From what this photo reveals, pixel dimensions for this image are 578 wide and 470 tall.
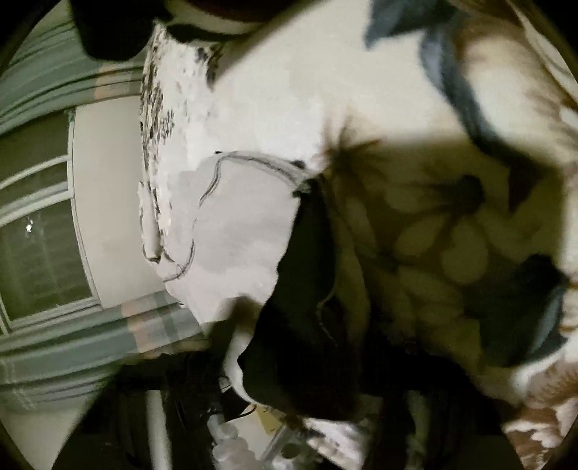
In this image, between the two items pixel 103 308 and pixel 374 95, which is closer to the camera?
pixel 374 95

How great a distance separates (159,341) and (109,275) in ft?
1.962

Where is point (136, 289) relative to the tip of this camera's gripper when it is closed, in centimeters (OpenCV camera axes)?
(-104.1, 27.4, 113.3)

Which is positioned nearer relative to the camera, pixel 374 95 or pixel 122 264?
pixel 374 95

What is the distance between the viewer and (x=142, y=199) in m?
0.844

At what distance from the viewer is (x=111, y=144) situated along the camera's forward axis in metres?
1.000

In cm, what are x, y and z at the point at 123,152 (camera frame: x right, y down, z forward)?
(-105.8, -59.5, 105.2)

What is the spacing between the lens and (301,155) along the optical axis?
0.336 feet

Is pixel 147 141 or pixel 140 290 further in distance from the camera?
pixel 140 290

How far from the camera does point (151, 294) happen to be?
4.377ft

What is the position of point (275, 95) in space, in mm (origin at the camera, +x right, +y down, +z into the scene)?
(-7, -84, 104)

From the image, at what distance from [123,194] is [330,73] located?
1507 mm

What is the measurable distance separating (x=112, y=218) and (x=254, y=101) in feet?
4.823

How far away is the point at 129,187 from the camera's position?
112.9cm

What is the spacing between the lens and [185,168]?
0.956 feet

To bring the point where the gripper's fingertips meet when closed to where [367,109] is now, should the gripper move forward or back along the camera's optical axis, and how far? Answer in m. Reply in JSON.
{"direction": "back", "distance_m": 0.062}

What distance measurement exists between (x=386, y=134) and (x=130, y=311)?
1.679m

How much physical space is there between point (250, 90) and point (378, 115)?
0.098m

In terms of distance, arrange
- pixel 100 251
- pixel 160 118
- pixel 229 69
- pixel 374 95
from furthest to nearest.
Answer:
pixel 100 251 > pixel 160 118 > pixel 229 69 > pixel 374 95

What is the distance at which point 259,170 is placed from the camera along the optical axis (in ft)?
0.413

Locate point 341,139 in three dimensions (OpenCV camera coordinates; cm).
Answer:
(2.2, -4.3, 8.2)

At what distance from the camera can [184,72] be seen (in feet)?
0.780

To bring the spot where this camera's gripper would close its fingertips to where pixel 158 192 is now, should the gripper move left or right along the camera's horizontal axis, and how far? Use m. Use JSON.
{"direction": "left", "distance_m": 0.403}

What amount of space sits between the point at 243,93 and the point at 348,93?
93 mm

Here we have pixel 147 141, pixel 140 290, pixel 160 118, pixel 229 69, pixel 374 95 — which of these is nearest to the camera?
pixel 374 95

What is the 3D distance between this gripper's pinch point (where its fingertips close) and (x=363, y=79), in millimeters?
122

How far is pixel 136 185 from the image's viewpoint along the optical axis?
114.3 cm
